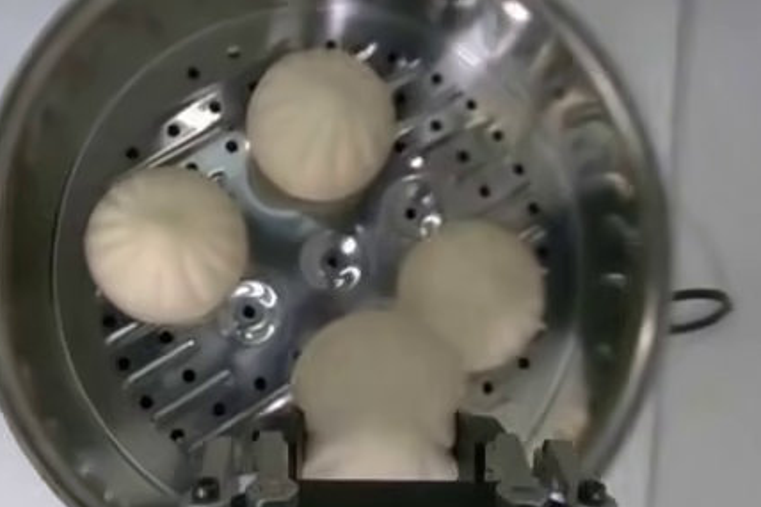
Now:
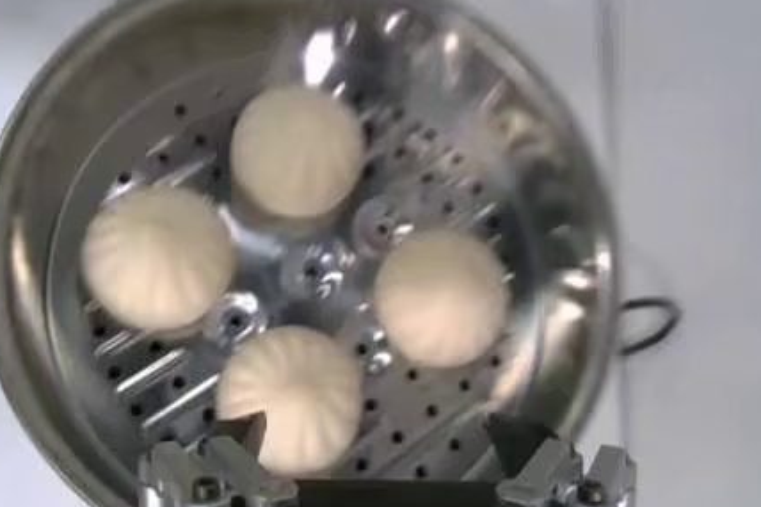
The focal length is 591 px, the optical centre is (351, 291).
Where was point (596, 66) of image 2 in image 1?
[671, 3]
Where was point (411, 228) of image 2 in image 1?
[441, 218]
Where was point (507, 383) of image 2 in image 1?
[536, 386]
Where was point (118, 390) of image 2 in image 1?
[127, 382]
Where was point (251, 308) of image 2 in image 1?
[265, 301]
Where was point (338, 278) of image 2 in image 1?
[357, 272]
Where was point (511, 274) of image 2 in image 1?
[547, 270]
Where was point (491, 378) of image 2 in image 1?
[519, 380]
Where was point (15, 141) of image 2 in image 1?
[4, 129]
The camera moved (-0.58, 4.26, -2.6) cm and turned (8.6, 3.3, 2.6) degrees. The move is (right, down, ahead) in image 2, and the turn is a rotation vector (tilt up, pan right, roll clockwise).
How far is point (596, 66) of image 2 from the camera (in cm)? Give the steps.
Same point in image 1: (671, 3)
Lens distortion: small
Corrected for the turn = (671, 3) rotated by (-8.6, -3.3, -2.6) degrees = (601, 100)
Shift in y = 100 - 66 = 34 px
Pixels from centre = 100 - 291 = -191 px
Depth = (focal length × move down - pixels from centre × move ahead) / shift = (591 × 4.26 - (-191) × (-2.6)) / 34 = (2517.66 - 496.6) / 34 = 2021.06 / 34 = 59.4 cm
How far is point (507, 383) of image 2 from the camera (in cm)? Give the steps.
Same point in image 1: (536, 386)
Lens distortion: small
Corrected for the turn = (536, 386) rotated by (-8.6, -3.3, -2.6) degrees = (511, 470)
Shift in y = 470 - 383 = 87 px
Pixels from centre = 470 - 291 = 179 px
Depth = (focal length × move down - pixels from centre × move ahead) / shift = (591 × 4.26 - 179 × (-2.6)) / 87 = (2517.66 - (-465.4)) / 87 = 2983.06 / 87 = 34.3 cm
